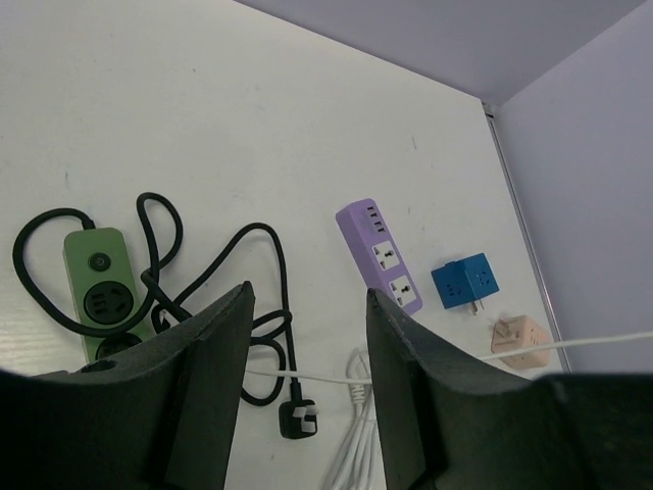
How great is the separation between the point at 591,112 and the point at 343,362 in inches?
26.49

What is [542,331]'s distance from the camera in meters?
0.586

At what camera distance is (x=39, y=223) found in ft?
1.123

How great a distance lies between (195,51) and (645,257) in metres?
0.762

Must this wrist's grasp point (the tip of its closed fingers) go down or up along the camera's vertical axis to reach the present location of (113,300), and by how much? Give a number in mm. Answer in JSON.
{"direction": "down", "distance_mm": 26}

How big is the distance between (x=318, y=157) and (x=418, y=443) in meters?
0.504

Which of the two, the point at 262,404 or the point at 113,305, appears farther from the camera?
the point at 262,404

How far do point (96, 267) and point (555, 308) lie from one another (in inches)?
30.93

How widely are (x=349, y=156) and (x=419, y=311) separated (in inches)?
9.49

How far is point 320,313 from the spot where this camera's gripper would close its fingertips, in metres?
0.321

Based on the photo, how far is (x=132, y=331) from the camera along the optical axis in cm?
32.9

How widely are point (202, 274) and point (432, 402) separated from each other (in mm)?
343

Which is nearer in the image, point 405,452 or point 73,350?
point 405,452

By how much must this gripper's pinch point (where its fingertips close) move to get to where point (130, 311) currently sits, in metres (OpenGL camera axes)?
(-0.158, -0.036, -0.185)

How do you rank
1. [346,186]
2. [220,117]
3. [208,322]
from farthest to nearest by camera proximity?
1. [346,186]
2. [220,117]
3. [208,322]

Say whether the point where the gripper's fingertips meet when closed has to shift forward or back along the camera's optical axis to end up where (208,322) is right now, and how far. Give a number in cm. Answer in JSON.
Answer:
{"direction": "back", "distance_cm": 4.5}

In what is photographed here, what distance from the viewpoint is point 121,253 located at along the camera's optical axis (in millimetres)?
346

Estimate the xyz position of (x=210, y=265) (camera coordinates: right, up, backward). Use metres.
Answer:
(-0.110, -0.018, -0.383)

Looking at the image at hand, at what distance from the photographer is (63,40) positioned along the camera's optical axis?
0.413 m

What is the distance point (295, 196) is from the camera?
0.503 m

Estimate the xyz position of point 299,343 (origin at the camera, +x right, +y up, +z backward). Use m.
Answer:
(-0.028, -0.105, -0.438)

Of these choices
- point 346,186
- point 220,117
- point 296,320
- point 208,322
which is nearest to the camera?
point 208,322

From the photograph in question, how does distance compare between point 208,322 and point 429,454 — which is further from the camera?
point 208,322

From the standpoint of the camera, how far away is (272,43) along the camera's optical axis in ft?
1.885

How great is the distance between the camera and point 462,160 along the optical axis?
733 millimetres

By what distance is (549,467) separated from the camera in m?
0.035

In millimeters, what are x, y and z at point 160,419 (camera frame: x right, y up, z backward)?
(-28, -30, -69)
